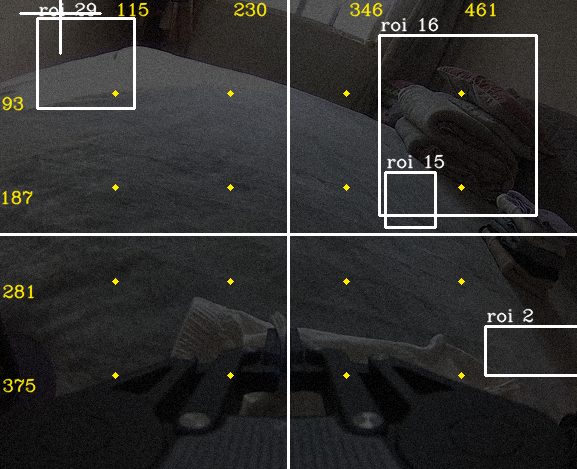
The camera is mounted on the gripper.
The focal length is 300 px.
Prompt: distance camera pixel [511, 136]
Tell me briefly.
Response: Roughly 93.7 centimetres from the viewpoint.

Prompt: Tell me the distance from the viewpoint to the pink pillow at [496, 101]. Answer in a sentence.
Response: It's roughly 88.3 centimetres from the lens.

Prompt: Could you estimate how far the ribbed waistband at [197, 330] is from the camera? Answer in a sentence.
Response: That's 16.9 centimetres.

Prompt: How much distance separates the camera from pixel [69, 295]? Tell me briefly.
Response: About 17.9 centimetres from the camera.

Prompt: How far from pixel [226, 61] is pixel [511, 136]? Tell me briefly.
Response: Around 219.8 centimetres.

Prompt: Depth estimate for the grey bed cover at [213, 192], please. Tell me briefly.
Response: Estimated at 35.8 centimetres.

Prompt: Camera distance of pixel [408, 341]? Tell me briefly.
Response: Around 27.2 centimetres.

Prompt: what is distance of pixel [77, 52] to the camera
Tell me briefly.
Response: Maybe 138.6 centimetres.

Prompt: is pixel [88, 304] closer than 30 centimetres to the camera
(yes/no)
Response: yes

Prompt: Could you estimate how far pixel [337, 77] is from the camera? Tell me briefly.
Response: Somewhere near 227.0 centimetres.

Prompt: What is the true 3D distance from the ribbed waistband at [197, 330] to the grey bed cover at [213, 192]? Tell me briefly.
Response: Close to 22.3 centimetres.

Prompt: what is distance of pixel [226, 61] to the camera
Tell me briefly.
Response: Depth: 219.7 centimetres.

